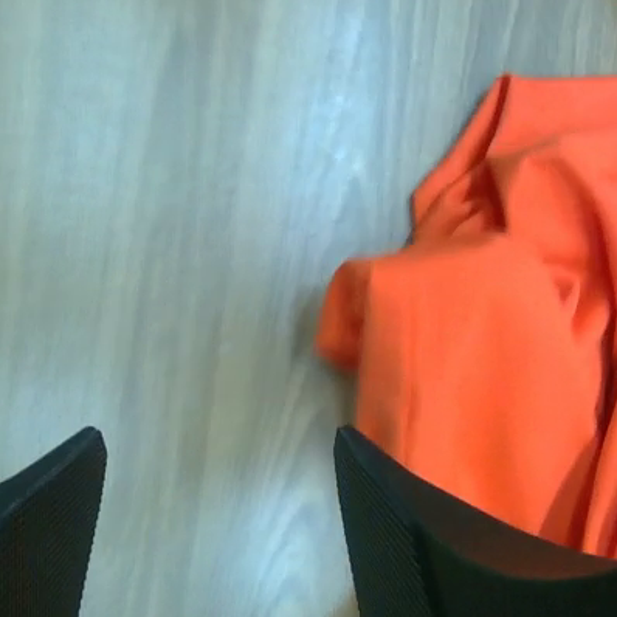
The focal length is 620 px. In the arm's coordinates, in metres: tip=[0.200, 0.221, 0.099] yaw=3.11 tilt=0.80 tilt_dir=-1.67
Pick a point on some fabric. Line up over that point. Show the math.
Fabric: pixel (537, 352)
Going straight down, the gripper lands at: (209, 394)
Offset right in the image ≈ 0.111 m
Offset up in the image ≈ 0.016 m
Image right, in the arm's axes = (cos(yaw), sin(yaw)) = (cos(3.11), sin(3.11)) = (-1.000, 0.032)
Image up, in the arm's axes = (-sin(yaw), cos(yaw)) = (-0.032, -1.000)
Move = offset right × image right + offset up × image up = 0.111 × (-1.000, 0.032) + 0.016 × (-0.032, -1.000) = (-0.112, -0.012) m
Target = tip + move = (0.200, 0.221) + (-0.112, -0.012) = (0.088, 0.209) m
Distance to move = √((-0.112)² + (-0.012)²) = 0.113 m
Lined up before the move (within 0.02 m)? 0.113 ≥ 0.02, so no
